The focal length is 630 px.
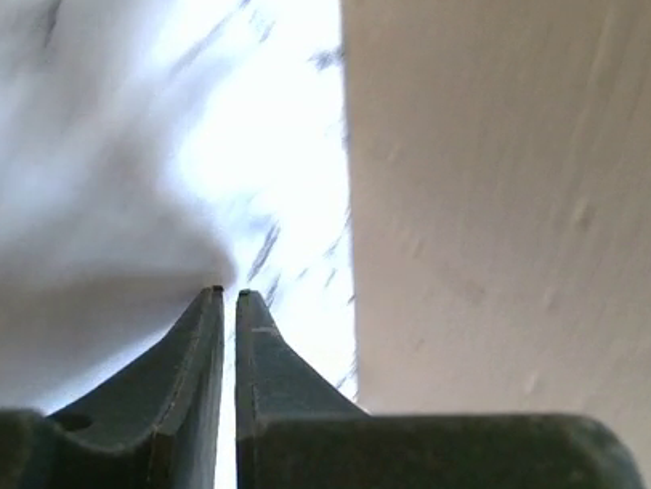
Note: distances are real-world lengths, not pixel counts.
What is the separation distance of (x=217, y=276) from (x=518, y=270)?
0.226 ft

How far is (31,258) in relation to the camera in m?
0.108

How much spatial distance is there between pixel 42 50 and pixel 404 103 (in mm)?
76

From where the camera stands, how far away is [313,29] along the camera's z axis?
12.9 centimetres

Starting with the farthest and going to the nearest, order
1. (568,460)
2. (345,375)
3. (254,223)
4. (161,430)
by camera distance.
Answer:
(345,375) > (254,223) > (161,430) > (568,460)

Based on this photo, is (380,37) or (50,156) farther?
(380,37)

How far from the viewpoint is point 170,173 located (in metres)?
0.122

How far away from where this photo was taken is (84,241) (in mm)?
115

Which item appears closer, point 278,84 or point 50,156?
point 50,156

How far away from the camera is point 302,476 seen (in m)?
0.032

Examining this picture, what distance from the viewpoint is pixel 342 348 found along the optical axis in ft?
0.745

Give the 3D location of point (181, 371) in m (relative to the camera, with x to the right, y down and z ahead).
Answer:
(-0.021, 0.019, 0.093)

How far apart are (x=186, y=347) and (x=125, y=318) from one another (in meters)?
0.039

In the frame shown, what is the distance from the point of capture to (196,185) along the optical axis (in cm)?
12.9

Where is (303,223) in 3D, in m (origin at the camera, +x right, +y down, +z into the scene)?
(-0.006, -0.006, 0.166)

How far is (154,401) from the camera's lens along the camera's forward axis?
0.264 ft

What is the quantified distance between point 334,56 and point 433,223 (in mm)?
46

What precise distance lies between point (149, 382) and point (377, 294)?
0.113m

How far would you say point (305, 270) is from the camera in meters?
0.180

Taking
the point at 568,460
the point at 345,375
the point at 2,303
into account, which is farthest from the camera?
the point at 345,375

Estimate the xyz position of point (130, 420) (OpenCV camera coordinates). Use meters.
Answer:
(-0.023, 0.021, 0.072)

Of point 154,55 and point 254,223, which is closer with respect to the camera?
point 154,55

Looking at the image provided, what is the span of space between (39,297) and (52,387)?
0.087ft
